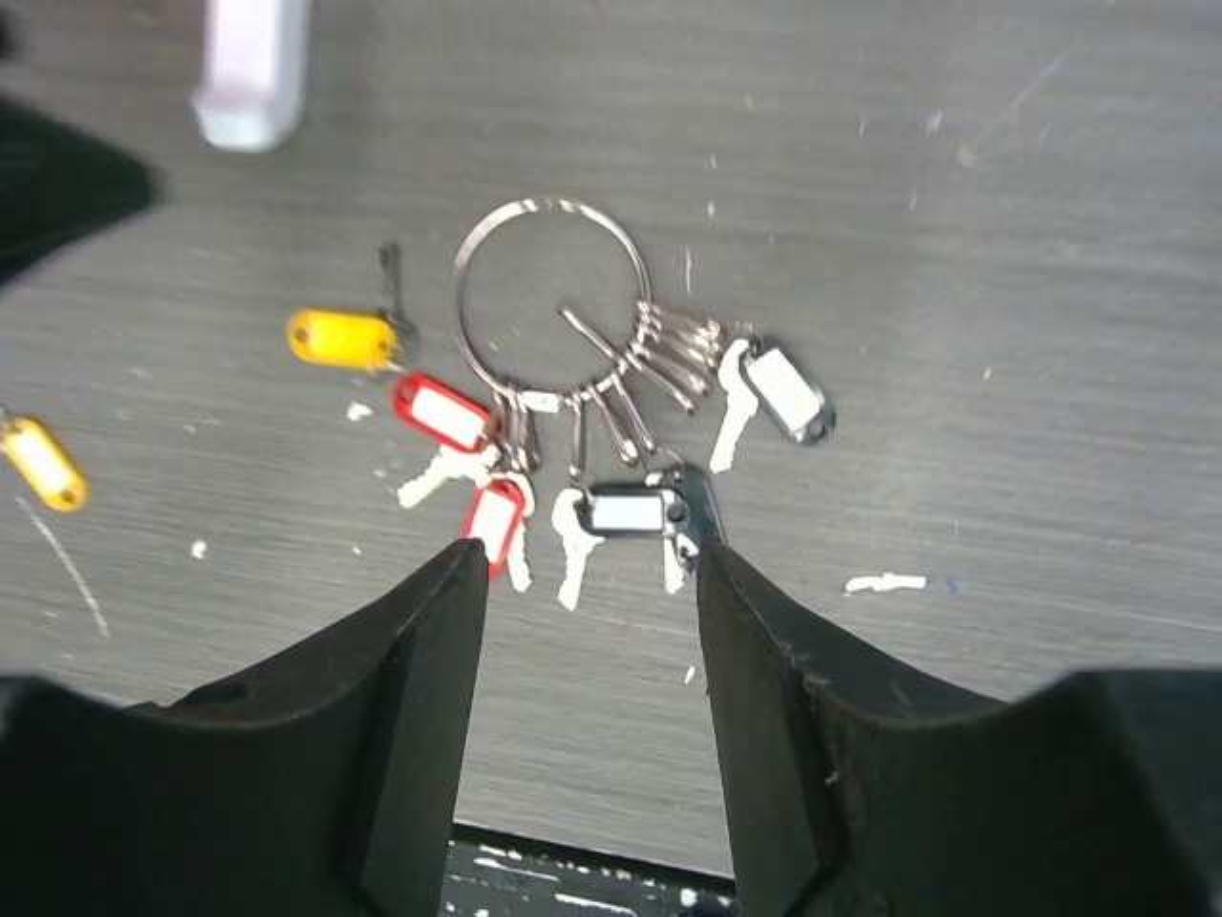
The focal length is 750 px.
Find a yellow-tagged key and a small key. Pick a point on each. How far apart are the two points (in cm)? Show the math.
Yellow-tagged key: at (333, 339), depth ~ 31.8 cm
Small key: at (739, 400), depth ~ 30.4 cm
Gap across the image ~ 17.2 cm
Depth gap = 31.8 - 30.4 = 1.4 cm
Total distance = sqrt(gap across the image**2 + depth gap**2) = sqrt(17.2**2 + 1.4**2) = 17.3 cm
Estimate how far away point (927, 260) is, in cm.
28.6
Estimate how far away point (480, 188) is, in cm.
30.4
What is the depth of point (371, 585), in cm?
34.1
